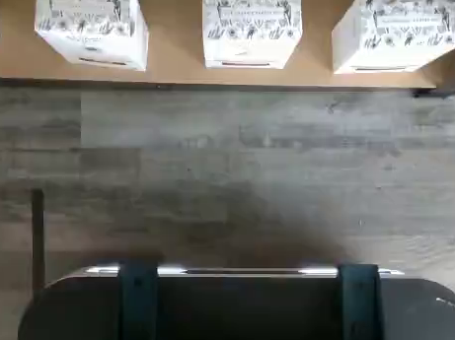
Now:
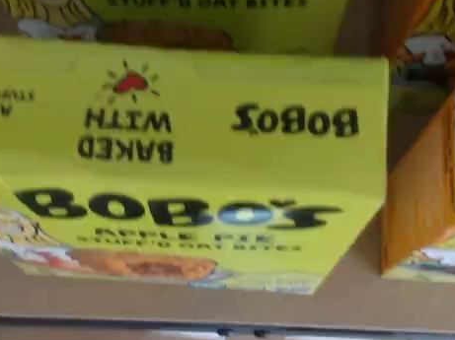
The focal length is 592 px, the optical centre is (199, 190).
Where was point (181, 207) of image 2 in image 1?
out of view
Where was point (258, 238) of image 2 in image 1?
out of view
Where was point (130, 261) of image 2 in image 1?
out of view
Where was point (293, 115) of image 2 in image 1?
out of view
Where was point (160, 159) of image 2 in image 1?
out of view
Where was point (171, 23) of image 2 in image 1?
out of view
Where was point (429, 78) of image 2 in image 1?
out of view
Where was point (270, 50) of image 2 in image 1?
out of view
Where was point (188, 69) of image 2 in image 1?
out of view
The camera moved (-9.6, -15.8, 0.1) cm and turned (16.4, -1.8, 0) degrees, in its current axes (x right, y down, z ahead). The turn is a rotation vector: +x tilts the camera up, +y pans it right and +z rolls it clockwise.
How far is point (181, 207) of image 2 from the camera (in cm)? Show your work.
Match in image 1: out of view, so can't triangulate
Depth ≈ 19.1 cm
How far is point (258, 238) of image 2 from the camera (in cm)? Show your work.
Match in image 1: out of view, so can't triangulate
Depth ≈ 21.7 cm
